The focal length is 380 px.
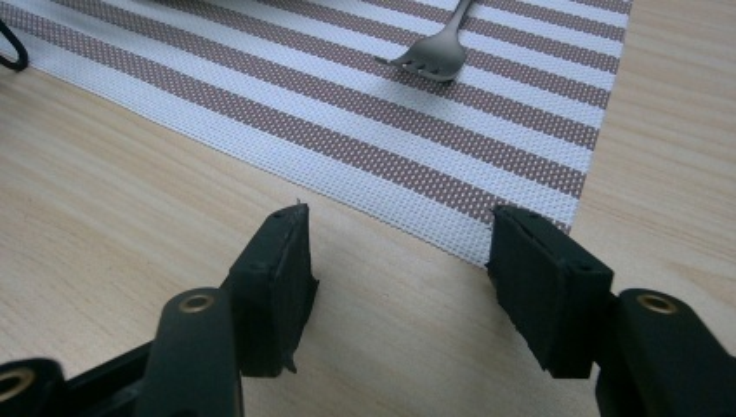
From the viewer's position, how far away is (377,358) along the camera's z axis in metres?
0.098

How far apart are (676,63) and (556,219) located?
103 mm

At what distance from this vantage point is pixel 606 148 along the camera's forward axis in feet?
0.438

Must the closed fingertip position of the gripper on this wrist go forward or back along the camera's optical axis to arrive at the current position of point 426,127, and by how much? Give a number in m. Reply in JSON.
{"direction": "forward", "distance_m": 0.026}

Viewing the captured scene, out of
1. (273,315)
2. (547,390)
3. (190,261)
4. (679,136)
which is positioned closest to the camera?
(273,315)

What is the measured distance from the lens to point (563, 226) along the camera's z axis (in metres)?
0.117

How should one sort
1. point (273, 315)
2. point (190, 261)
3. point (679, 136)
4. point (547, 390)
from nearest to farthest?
1. point (273, 315)
2. point (547, 390)
3. point (190, 261)
4. point (679, 136)

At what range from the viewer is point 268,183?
127 mm

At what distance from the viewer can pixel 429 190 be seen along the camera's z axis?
0.409 ft

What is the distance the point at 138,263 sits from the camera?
0.373 feet

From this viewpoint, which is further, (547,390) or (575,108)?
(575,108)

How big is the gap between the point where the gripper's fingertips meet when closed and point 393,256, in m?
0.006

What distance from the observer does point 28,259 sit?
0.114 meters

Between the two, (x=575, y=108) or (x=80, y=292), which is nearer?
(x=80, y=292)

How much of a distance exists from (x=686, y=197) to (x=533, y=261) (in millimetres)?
88

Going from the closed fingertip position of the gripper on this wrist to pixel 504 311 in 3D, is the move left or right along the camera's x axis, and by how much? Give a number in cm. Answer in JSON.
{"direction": "right", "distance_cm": 2.9}

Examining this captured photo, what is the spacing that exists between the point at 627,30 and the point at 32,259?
9.68 inches

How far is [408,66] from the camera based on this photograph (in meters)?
0.154

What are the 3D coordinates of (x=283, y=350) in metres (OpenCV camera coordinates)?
(-0.015, 0.026, 0.070)

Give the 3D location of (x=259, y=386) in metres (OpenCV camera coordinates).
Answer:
(-0.027, 0.044, 0.094)

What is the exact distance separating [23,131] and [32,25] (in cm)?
7.0

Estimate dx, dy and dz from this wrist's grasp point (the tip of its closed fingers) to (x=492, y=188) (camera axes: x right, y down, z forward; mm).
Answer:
(33, -15, 12)

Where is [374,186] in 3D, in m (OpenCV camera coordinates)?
(0.003, -0.008, 0.126)

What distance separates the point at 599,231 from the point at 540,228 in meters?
0.052

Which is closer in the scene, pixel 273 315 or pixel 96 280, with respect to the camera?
pixel 273 315

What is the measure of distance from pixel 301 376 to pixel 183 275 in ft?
0.154

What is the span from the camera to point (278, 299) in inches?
2.62
